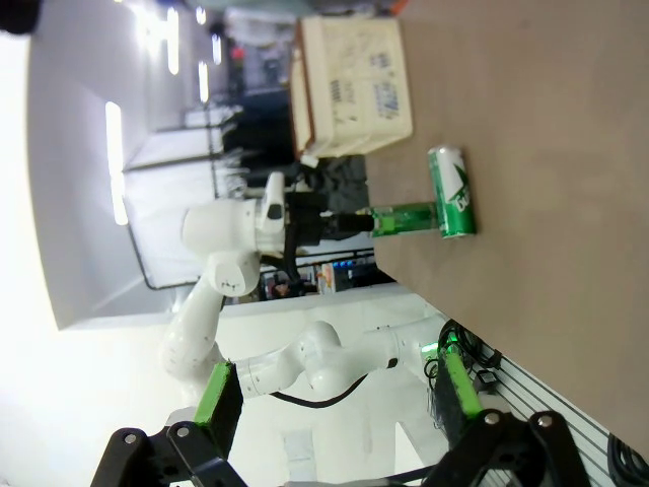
> Depth to pixel (248,84), please. Say it as you would aloud.
Two hundred forty-five centimetres.
> How far apart are the Shopping basket near (355,76) and pixel (506,219) in real space, point to point? Say it as you would aloud.
Forty centimetres.
> Can you measure pixel (248,84) to pixel (65,152)? Say it as you would aloud.
One hundred thirty-eight centimetres.
> What is the true 3D distance from pixel (15,315) to pixel (510,15)? Say it as you would aloud.
Two hundred forty centimetres.
> Give me the direct distance from pixel (136,296) to pixel (64,448). Say it as you would aloud.
One hundred eighteen centimetres.
